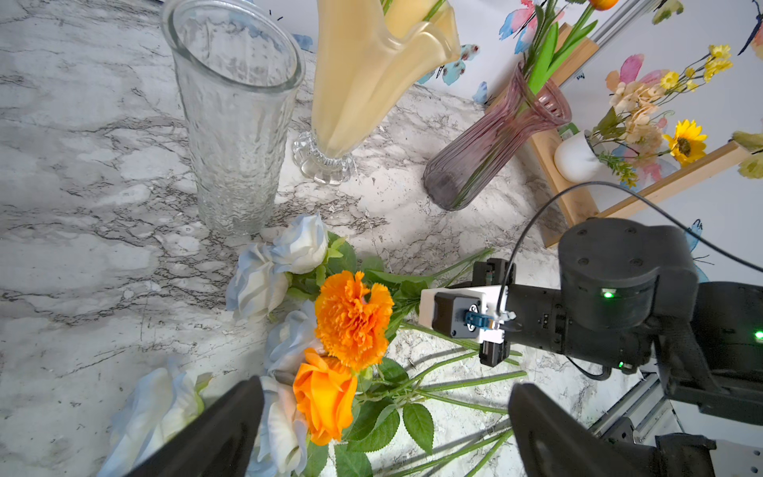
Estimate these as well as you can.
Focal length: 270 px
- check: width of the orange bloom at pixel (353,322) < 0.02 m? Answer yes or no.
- no
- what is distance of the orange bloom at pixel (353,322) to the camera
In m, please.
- 0.185 m
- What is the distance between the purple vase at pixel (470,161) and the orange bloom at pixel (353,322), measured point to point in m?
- 0.302 m
